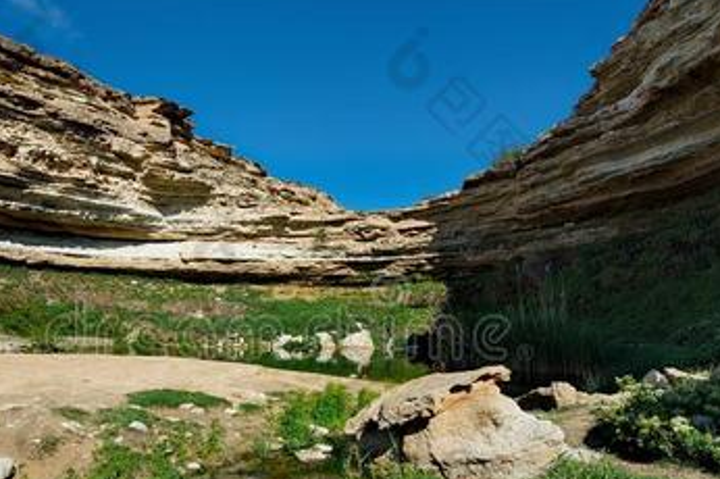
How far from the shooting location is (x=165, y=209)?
32755 millimetres

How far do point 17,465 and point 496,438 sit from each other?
6.30 m

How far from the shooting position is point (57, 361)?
14.2m

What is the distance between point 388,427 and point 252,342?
16887 mm

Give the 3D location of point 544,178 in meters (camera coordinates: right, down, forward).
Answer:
(8.64, -2.79, 28.84)

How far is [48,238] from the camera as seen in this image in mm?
28624

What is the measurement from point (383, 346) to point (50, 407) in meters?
17.9

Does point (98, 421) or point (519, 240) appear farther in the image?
point (519, 240)

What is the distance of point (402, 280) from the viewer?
35.0m

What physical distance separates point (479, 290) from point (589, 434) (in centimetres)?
2310

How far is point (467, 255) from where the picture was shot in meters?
32.6

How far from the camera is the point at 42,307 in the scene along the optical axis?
2269 cm

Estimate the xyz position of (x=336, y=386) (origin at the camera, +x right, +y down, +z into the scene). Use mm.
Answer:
(-662, 3822, 14090)

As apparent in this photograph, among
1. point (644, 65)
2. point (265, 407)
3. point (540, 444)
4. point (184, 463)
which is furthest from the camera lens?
point (644, 65)

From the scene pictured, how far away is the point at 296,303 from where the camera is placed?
32590 millimetres

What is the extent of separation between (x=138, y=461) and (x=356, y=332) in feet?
62.4

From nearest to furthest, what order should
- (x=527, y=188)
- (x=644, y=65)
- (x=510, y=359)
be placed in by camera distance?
(x=510, y=359) → (x=644, y=65) → (x=527, y=188)

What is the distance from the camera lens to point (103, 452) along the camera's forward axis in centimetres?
762

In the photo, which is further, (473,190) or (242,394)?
(473,190)

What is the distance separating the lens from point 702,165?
23.4m

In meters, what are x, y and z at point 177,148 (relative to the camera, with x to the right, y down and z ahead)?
(-11.33, -5.52, 33.66)

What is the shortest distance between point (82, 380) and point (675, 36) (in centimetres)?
2390

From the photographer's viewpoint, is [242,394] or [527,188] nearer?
[242,394]
